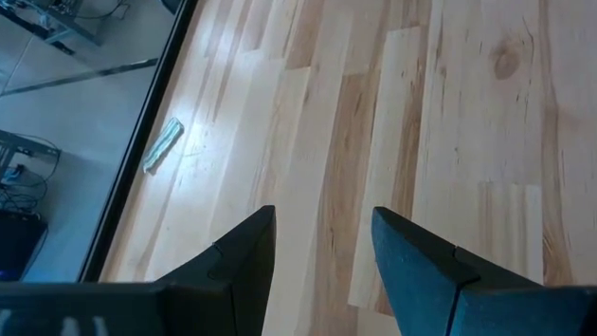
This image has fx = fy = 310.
The narrow pale strip at (x=163, y=146) is how far from the camera?
1: 12.0 inches
2: 18.1 inches
2
For this image, determine the depth of the point at (x=550, y=130).
1: 9.0 inches
2: 4.1 inches
3: 19.5 inches
1
I want to know how far the point at (x=572, y=89) is from the camera.
1: 9.1 inches
2: 18.4 inches
1
What's the camera's distance to the point at (x=334, y=294)?
1: 3.3 inches
2: 10.4 inches
3: 5.9 inches
2
Which is farther from the spot the photo was taken from, the point at (x=330, y=94) or the point at (x=270, y=65)?
1: the point at (x=330, y=94)
2: the point at (x=270, y=65)
2
